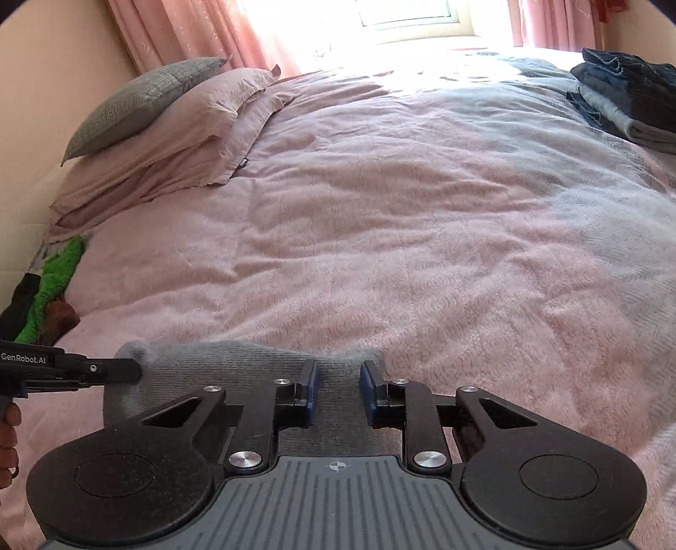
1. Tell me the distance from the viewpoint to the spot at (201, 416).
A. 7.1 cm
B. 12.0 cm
A. 7.1 cm
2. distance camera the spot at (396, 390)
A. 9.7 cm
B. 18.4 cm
A. 9.7 cm
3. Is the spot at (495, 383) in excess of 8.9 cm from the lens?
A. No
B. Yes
B. Yes
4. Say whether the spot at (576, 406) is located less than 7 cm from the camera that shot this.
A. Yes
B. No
B. No
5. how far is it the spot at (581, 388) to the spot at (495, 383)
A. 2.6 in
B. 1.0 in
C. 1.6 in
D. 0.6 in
A. 2.6 in
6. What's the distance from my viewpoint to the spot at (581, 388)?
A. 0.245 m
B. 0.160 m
B. 0.160 m
